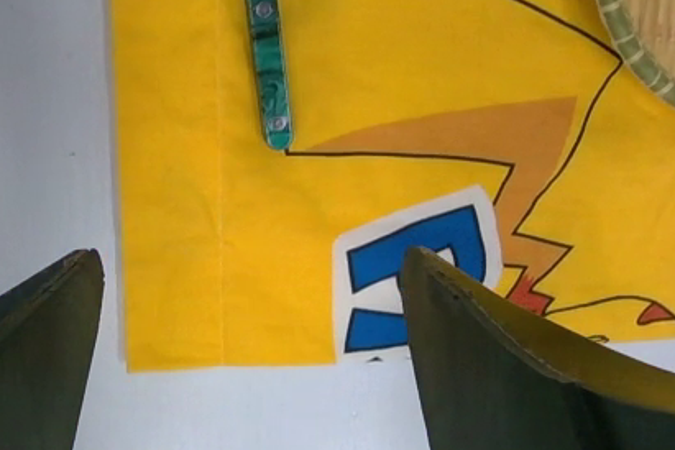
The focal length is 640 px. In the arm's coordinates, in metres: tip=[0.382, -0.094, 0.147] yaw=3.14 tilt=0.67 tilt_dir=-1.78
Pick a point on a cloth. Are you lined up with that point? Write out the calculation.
Cloth: at (475, 125)
Spot straight below the gripper: (205, 166)
Offset right in the picture ≈ 0.119 m
Offset up in the picture ≈ 0.014 m
Picture right, in the arm's axes = (cos(yaw), sin(yaw)) = (cos(3.14), sin(3.14)) = (-1.000, 0.002)
Picture up, in the arm's axes = (-sin(yaw), cos(yaw)) = (-0.002, -1.000)
Move = offset right · picture right + offset up · picture up = 0.119 · (-1.000, 0.002) + 0.014 · (-0.002, -1.000) = (-0.119, -0.014) m
Goal = tip + move = (0.382, -0.094) + (-0.119, -0.014) = (0.263, -0.108) m
Distance to move = √((-0.119)² + (-0.014)²) = 0.120 m
Lined up (within 0.02 m)? 0.120 ≥ 0.02, so no
